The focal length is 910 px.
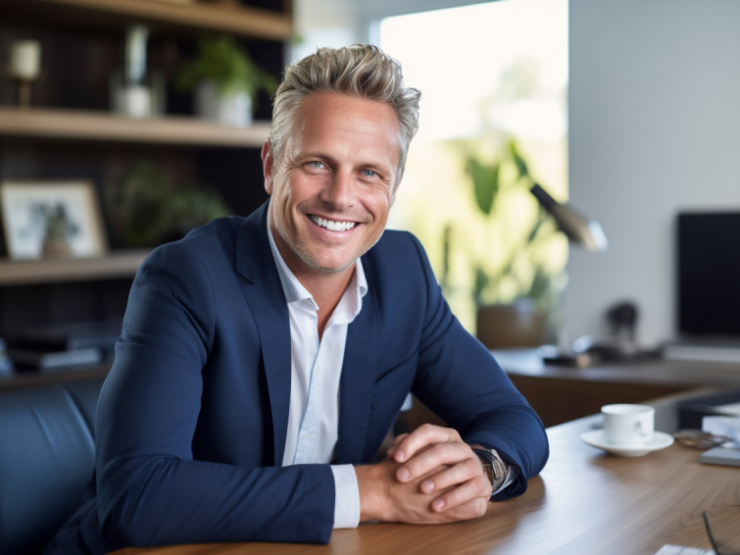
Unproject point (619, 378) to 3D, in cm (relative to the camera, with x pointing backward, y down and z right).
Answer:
(-286, 32, 79)

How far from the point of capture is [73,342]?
3.08m

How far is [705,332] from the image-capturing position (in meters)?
3.68

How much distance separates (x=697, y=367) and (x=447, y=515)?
7.22ft

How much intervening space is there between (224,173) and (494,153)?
133 cm

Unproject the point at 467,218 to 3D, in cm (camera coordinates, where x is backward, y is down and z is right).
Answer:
(-454, -30, 49)

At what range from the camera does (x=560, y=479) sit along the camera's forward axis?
140 centimetres

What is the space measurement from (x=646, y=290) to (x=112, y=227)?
222cm

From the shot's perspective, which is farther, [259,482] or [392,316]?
[392,316]

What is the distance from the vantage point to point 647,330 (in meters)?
3.83

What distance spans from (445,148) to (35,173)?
2.00 meters

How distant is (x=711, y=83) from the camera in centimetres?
364

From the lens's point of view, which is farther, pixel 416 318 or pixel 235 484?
pixel 416 318

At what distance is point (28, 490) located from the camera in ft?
4.73

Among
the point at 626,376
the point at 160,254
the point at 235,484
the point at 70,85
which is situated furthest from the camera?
the point at 70,85

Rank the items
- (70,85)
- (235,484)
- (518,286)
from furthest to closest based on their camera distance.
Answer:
1. (518,286)
2. (70,85)
3. (235,484)

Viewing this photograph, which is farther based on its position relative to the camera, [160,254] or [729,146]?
[729,146]

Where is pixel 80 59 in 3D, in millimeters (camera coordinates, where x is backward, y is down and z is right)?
(-3553, -855, -1134)

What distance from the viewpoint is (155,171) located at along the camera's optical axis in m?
3.67

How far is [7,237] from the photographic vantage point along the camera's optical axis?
318 centimetres

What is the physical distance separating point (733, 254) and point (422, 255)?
225 cm

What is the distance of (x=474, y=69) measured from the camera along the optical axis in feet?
14.5

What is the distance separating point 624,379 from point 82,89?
2315mm
